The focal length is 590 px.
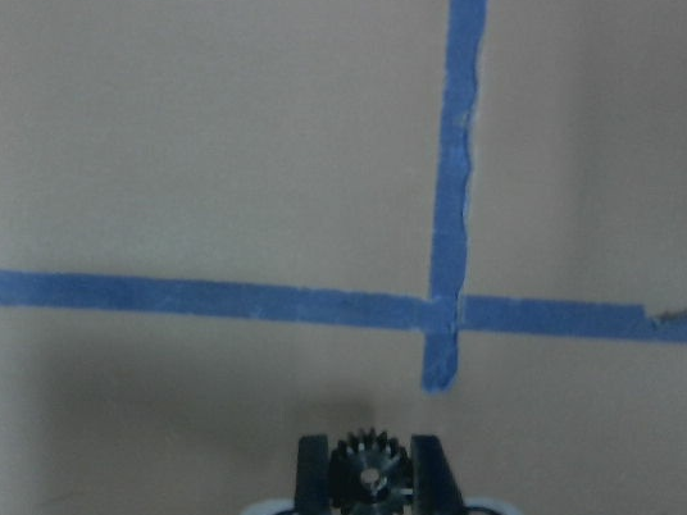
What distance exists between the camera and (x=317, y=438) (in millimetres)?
152

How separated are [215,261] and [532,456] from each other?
0.105 m

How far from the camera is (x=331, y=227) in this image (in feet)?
0.541

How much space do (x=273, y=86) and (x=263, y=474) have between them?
11.0 centimetres

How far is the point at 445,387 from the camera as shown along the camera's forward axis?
6.64 inches

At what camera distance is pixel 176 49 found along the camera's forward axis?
6.33 inches

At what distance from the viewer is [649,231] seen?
0.543 feet

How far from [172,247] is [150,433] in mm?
54

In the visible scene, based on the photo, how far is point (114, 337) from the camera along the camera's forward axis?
0.167m

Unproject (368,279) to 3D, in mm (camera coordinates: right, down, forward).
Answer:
(7, 6, 166)

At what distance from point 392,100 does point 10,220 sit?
0.112m

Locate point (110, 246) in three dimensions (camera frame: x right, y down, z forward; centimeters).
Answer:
(-6.5, -0.3, 16.5)

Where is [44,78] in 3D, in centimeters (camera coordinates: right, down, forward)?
(-8.3, -4.9, 16.1)

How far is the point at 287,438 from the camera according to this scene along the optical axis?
0.556ft

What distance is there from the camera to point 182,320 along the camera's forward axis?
0.547 feet

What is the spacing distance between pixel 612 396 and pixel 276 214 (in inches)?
4.21

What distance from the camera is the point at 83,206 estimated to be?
0.164 metres

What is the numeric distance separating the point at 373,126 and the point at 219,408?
0.296ft
